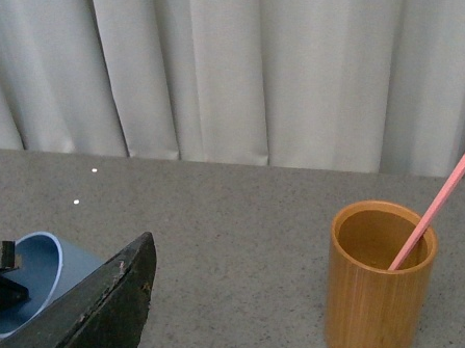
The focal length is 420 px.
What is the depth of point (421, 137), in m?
0.615
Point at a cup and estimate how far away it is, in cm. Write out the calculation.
Location: (373, 301)
Edges: (328, 284), (426, 291)
Apparent span = sqrt((426 - 328)^2 + (291 - 284)^2) = 98 px
Real span ≈ 7.5 cm
Depth = focal length * real span / apparent span = 420 * 7.5 / 98 = 32.1 cm
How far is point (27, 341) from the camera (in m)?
0.065
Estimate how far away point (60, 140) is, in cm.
67.5
